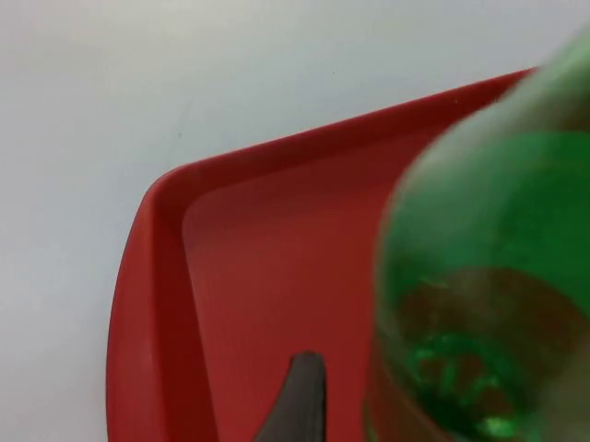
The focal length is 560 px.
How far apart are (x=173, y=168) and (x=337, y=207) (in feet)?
0.297

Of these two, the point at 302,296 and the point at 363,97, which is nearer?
the point at 302,296

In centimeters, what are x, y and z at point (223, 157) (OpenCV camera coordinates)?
(-3.5, -4.0, 28.1)

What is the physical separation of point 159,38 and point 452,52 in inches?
6.75

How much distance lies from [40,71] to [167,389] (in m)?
0.217

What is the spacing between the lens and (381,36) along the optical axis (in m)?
0.326

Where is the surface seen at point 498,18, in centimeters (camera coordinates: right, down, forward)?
(11.6, -12.5, 32.4)

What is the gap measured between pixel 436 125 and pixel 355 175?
0.161 ft

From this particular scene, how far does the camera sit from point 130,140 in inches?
12.11

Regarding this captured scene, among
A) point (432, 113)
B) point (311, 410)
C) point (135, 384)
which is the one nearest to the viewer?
point (311, 410)

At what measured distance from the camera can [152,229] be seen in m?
0.265

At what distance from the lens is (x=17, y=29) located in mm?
356

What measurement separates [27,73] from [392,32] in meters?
0.216

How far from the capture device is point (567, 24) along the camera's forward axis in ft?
1.041

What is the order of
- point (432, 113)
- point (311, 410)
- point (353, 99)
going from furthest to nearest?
point (353, 99)
point (432, 113)
point (311, 410)

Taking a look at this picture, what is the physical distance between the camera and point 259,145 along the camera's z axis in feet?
0.922

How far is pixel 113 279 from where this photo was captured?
0.885 feet

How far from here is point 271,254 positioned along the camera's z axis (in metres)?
0.267

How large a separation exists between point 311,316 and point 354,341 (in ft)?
0.073

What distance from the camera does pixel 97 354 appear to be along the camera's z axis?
25.3 cm

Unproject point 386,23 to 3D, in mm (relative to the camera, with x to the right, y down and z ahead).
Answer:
(54, -125, 330)

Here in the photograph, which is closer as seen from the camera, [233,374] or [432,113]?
[233,374]

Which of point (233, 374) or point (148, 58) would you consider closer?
point (233, 374)
